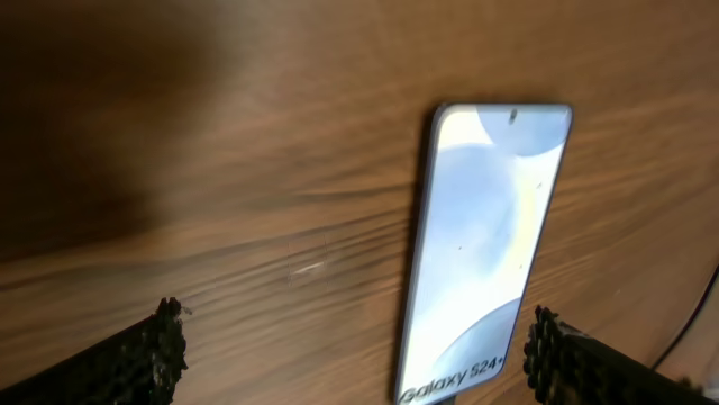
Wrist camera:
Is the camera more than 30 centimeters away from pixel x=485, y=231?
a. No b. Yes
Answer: a. No
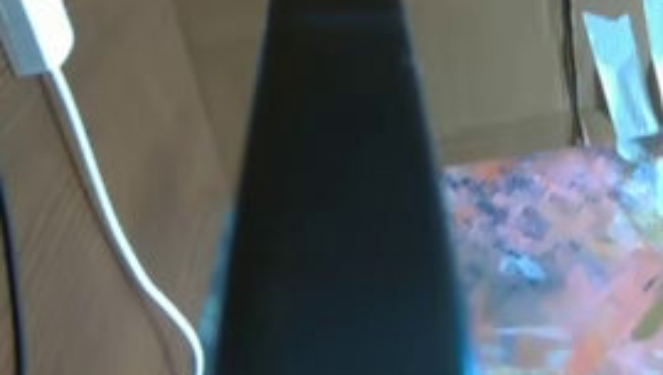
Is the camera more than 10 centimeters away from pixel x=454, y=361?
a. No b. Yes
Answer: a. No
